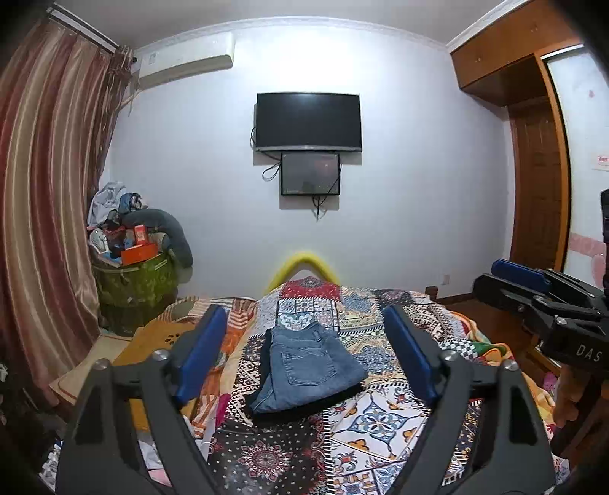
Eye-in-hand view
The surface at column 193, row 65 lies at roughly 1.25 m from the camera.
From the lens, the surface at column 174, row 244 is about 1.46 m away.
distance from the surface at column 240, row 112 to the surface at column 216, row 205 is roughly 0.70 m
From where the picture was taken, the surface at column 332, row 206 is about 1.63 m away.
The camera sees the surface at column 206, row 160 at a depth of 1.50 m.
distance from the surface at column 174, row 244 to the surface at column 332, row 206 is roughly 1.15 m
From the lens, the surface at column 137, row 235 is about 1.20 m away.
